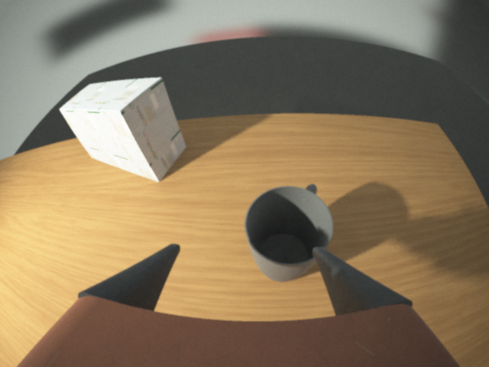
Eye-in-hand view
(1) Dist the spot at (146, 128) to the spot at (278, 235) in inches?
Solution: ~9 inches
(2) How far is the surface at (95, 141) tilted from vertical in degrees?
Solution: ~0 deg
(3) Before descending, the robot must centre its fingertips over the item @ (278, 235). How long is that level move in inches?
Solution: ~2 inches
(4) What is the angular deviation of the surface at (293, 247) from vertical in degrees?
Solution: ~90 deg
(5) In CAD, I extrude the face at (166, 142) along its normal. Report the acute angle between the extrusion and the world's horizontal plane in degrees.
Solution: ~0 deg
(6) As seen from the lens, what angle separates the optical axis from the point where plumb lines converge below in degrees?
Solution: ~38 deg
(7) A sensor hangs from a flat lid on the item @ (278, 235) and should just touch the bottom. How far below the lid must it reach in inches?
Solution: ~3 inches
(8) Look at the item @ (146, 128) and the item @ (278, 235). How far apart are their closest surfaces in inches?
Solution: ~7 inches
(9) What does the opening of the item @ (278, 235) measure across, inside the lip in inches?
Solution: ~3 inches
